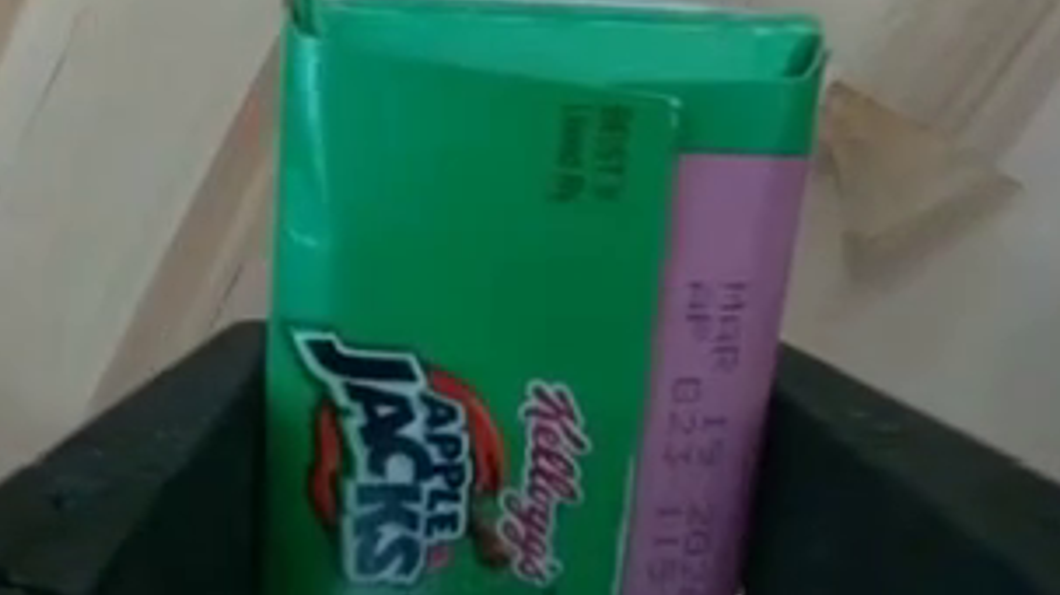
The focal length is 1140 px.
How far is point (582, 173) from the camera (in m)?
0.082
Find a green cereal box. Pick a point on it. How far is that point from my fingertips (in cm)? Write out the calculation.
Where the fingertips would meet: at (493, 370), depth: about 11.0 cm
Green cereal box: at (484, 337), depth: about 8.5 cm
Ahead = object depth - fingertip depth = 8.5 - 11.0 = -2.5 cm
Right of the fingertips: about -0.3 cm
Down from the fingertips: about -0.7 cm
Total distance = sqrt(ahead^2 + right^2 + down^2) = sqrt((-2.5)^2 + (-0.3)^2 + (-0.7)^2) = 2.6 cm
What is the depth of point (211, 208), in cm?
21.7
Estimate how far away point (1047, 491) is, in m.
0.071
